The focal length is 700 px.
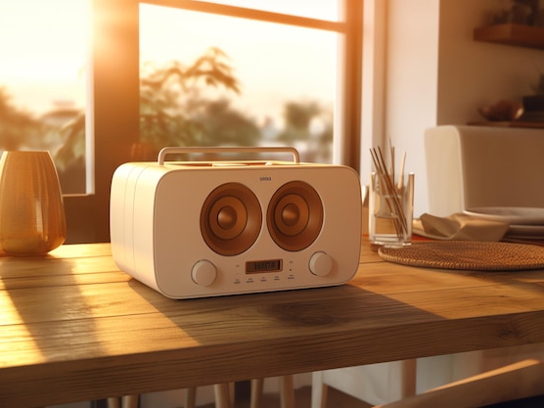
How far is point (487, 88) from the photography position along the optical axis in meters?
3.53

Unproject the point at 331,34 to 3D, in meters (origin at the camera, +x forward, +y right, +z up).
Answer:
(3.57, 0.30, 0.86)

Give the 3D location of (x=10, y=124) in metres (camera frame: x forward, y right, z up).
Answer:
(2.76, -1.03, 0.31)

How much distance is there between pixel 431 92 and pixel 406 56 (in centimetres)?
26

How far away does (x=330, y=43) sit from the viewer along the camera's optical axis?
11.7 ft

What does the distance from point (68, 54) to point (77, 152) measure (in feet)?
1.31

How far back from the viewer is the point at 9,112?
2.76 meters

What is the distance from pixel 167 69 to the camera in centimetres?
309

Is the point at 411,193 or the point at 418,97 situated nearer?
the point at 411,193

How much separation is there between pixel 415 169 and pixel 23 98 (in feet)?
6.18

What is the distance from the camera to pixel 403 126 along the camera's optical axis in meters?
3.53

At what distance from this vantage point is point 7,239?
1.18m

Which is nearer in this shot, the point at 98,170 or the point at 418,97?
the point at 98,170

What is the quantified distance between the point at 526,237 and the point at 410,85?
2.07m

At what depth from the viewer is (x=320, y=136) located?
360 centimetres

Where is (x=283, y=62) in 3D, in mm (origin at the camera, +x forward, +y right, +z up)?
(3402, 55, 688)

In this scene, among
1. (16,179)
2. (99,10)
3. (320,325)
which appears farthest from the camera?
(99,10)

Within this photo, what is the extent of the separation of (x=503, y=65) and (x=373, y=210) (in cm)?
257

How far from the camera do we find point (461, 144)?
271 centimetres

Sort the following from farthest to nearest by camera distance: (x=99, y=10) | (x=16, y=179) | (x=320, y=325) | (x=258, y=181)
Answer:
(x=99, y=10)
(x=16, y=179)
(x=258, y=181)
(x=320, y=325)

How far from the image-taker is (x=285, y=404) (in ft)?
5.51

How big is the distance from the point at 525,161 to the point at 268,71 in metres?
1.26

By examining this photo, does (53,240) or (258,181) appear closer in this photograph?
(258,181)
